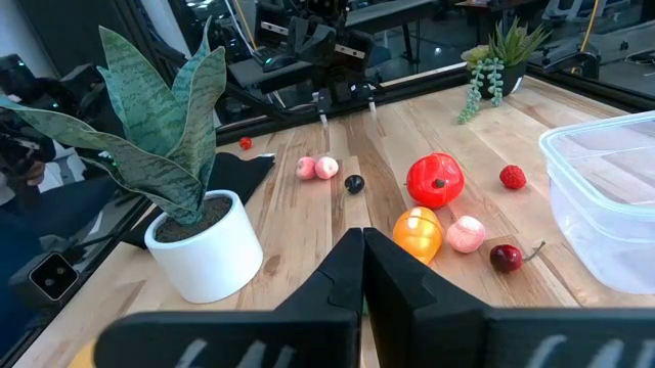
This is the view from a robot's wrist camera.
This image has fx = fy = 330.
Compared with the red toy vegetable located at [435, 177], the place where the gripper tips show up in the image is lower.
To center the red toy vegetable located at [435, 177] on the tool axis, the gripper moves 94 mm right and 59 mm down.
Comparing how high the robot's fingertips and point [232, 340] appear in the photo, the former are higher.
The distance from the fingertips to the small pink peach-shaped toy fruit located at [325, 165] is 374 mm.
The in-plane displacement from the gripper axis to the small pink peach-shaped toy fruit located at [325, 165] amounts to 23 mm left and 87 mm down.
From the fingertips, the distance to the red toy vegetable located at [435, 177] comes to 257 mm.
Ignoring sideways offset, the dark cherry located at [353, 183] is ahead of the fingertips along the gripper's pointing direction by 307 mm.
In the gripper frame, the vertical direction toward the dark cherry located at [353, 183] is down.
